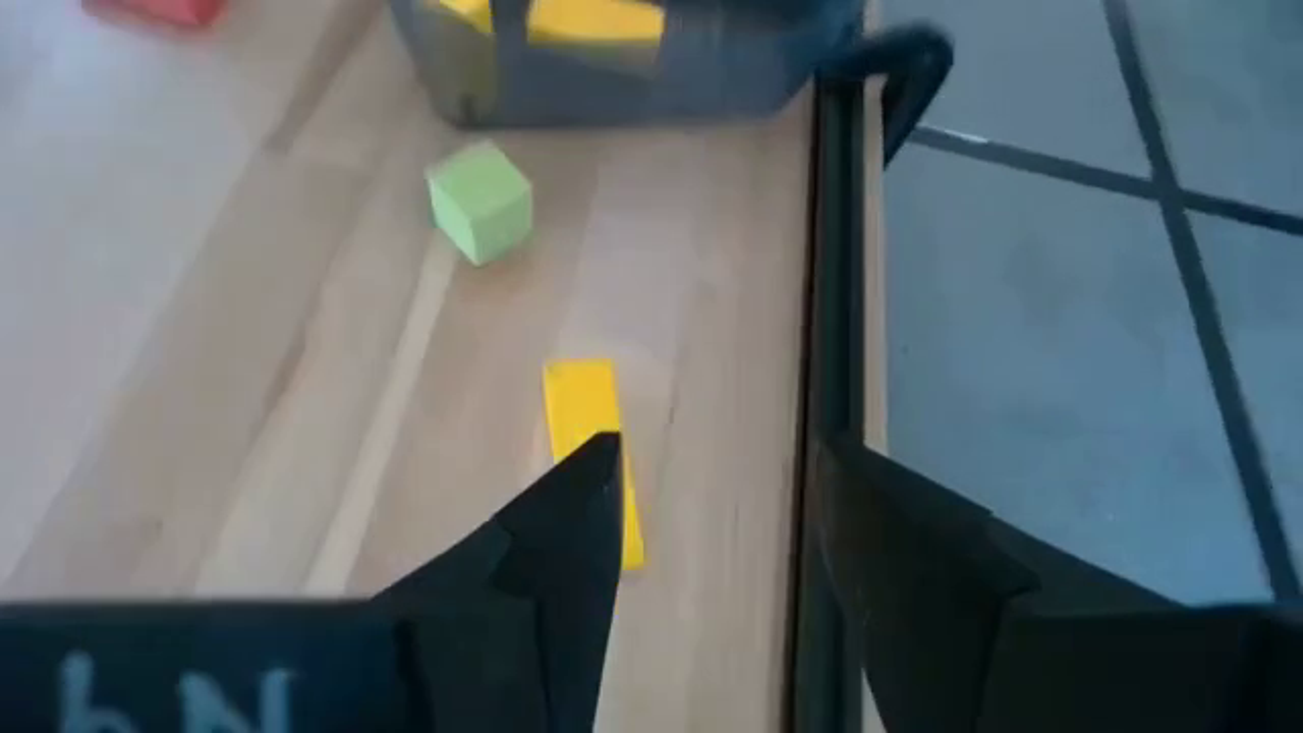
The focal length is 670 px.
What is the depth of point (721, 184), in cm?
31.3
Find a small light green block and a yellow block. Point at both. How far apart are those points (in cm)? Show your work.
Small light green block: at (481, 194), depth ≈ 25.3 cm
Yellow block: at (581, 400), depth ≈ 24.0 cm
Gap across the image ≈ 8.7 cm
Depth gap = 25.3 − 24.0 = 1.3 cm
Distance = √(gap across the image² + depth gap²) = √(8.7² + 1.3²) = 8.8 cm
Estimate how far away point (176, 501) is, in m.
0.214
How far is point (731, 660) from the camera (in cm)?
22.1
